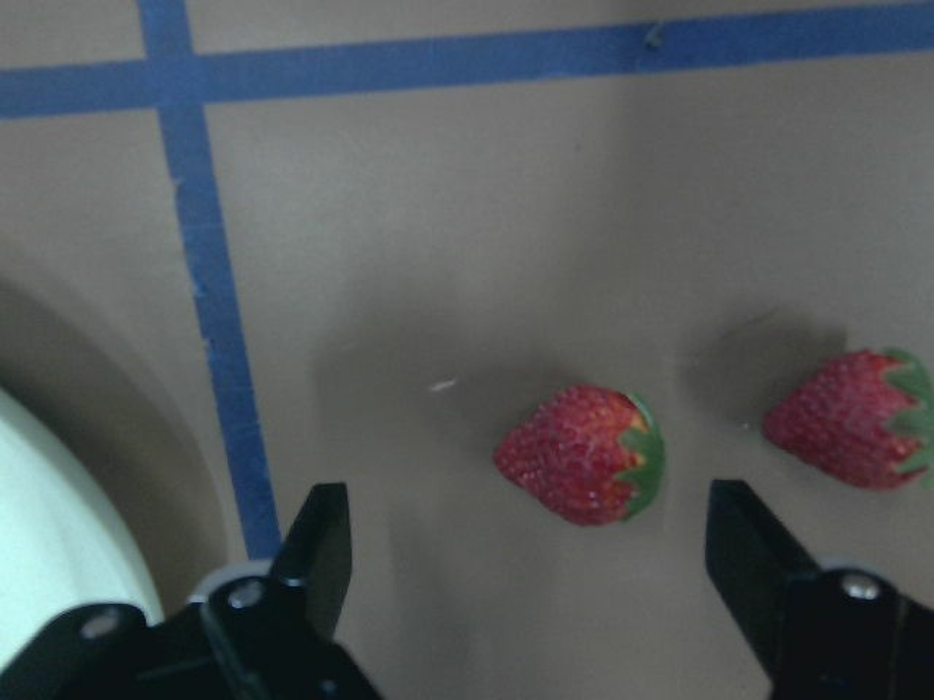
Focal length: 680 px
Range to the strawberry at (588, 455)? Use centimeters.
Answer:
14.5 centimeters
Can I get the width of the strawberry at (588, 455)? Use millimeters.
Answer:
32 millimeters
